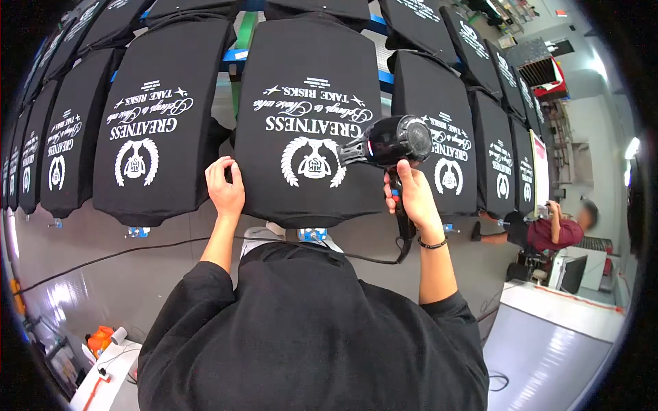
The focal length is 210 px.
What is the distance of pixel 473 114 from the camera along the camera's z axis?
74.7 centimetres

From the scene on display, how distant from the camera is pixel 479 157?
755mm

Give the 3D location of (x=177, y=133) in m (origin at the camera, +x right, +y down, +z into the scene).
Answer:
(-0.379, -0.189, 0.429)

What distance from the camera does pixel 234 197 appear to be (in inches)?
16.74

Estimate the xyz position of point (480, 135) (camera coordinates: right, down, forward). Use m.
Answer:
(0.750, -0.335, 0.754)

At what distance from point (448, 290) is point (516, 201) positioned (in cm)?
117.3

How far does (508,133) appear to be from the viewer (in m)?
0.859

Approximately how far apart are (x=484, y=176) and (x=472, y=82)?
50.6cm

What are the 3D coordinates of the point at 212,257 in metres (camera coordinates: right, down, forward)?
(-0.226, 0.105, 0.380)

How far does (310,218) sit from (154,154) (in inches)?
18.19

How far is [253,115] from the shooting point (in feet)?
1.593

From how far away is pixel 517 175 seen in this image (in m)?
0.899

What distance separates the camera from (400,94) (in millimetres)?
626

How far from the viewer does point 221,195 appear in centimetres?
40.6

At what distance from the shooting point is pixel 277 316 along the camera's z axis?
22.3 centimetres

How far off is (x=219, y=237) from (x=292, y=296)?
22.3cm
